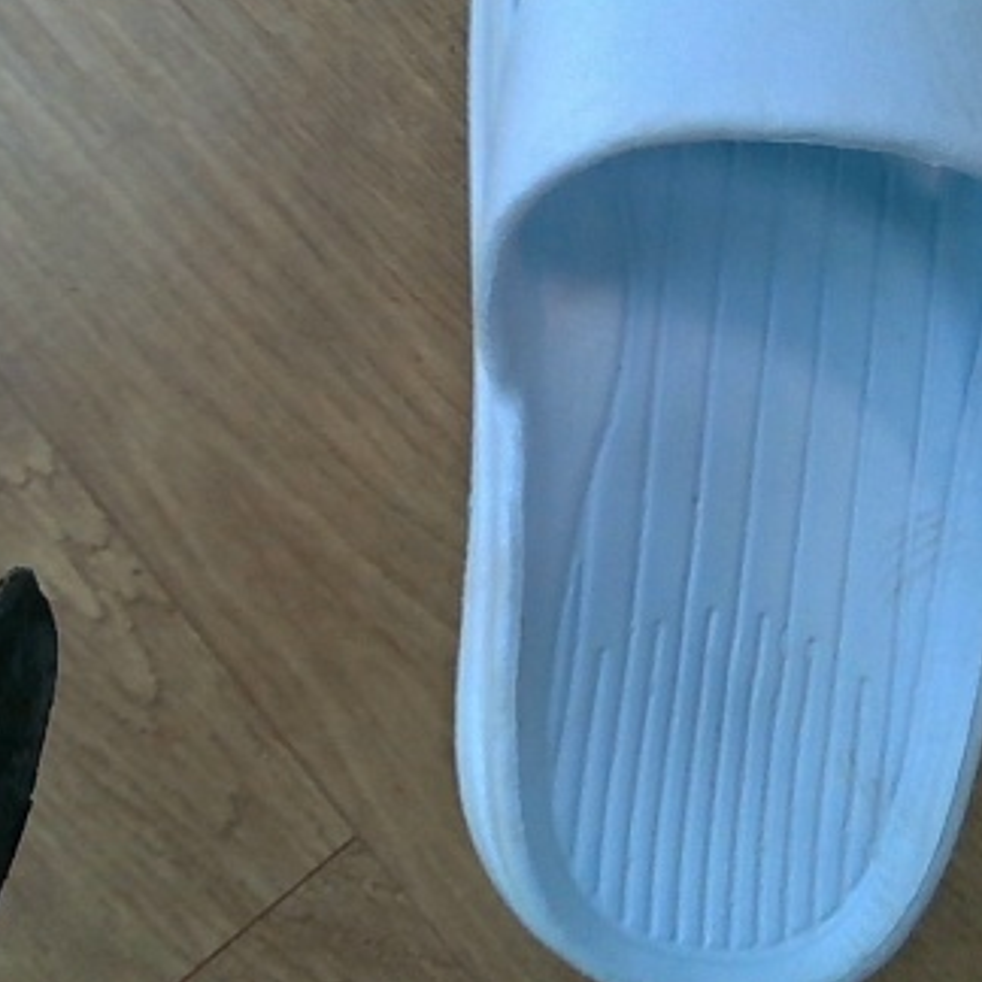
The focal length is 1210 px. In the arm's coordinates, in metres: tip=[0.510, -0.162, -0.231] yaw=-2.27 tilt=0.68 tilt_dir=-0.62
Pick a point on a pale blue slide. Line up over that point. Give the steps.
Pale blue slide: at (798, 222)
Going straight down, the gripper lands at: (503, 583)
Offset right in the picture: about 0.048 m
Offset up in the picture: about 0.058 m
Picture right, in the arm's axes = (cos(yaw), sin(yaw)) = (cos(-2.27), sin(-2.27)) = (-0.644, -0.765)
Picture up, in the arm's axes = (-sin(yaw), cos(yaw)) = (0.765, -0.644)
Move = offset right * picture right + offset up * picture up = 0.048 * (-0.644, -0.765) + 0.058 * (0.765, -0.644) = (0.013, -0.074) m
New position = tip + move = (0.510, -0.162) + (0.013, -0.074) = (0.523, -0.236) m
Distance to move = sqrt(0.013^2 + (-0.074)^2) = 0.075 m
Lined up before moving (within 0.02 m)? 0.075 >= 0.02, so no
